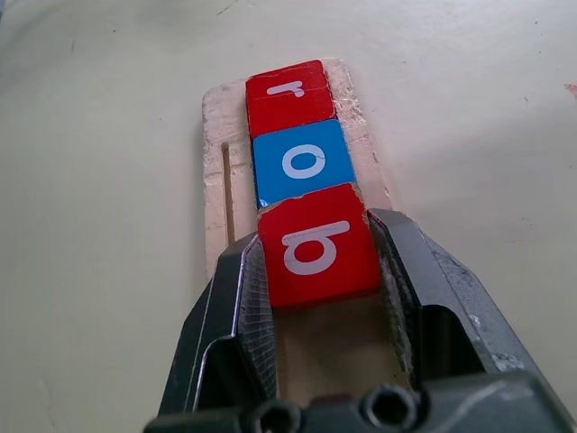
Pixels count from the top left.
**Question:** depth check: the spot at pixel (x=270, y=190) vs the spot at pixel (x=188, y=92), which is farther
**Answer:** the spot at pixel (x=188, y=92)

**Question:** Estimate depth: the wooden tray at pixel (x=215, y=135).
**Answer:** about 0.132 metres

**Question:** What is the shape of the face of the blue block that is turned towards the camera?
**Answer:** The visible face of the blue block is approximately square.

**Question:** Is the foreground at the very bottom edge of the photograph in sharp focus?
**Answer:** No, the parts of the gripper at the very bottom edge appear blurred.

**Question:** What's the z-distance of the spot at pixel (x=344, y=207) from the camera?
**Answer:** about 0.096 metres

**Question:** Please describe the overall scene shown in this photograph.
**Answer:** A dark gripper with two jaws reaches towards a row of red and blue lettered blocks. The blocks rest in a pale, worn wooden holder. The holder lies on a plain, light-coloured surface with a few small marks.

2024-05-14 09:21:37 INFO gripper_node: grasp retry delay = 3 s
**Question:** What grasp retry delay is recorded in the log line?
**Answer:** 3 s

**Question:** Please compute the straight-line distance between the spot at pixel (x=325, y=61) and the wooden tray at pixel (x=215, y=135).
**Answer:** about 0.052 metres

